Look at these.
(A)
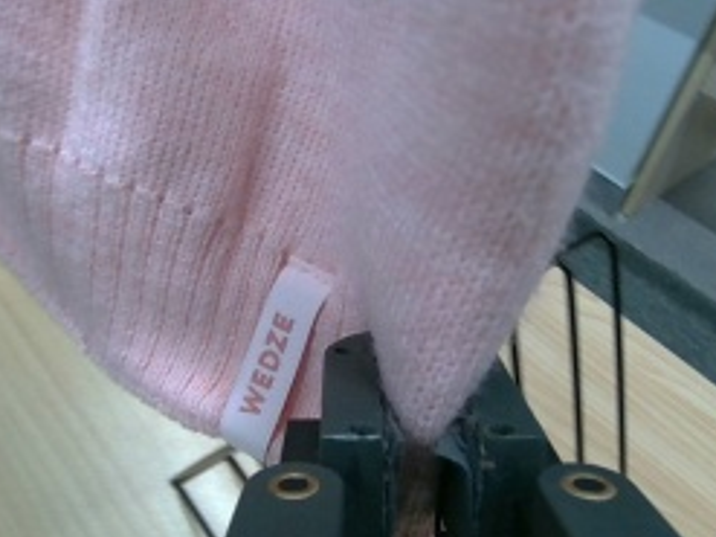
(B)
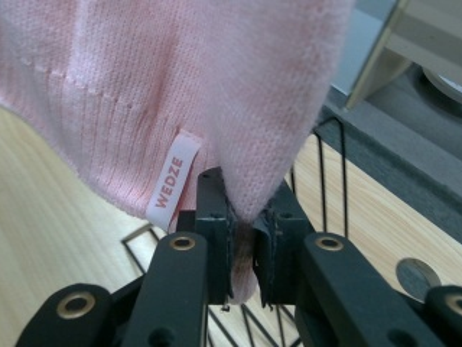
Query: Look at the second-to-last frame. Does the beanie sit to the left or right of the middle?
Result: left
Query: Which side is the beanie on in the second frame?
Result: left
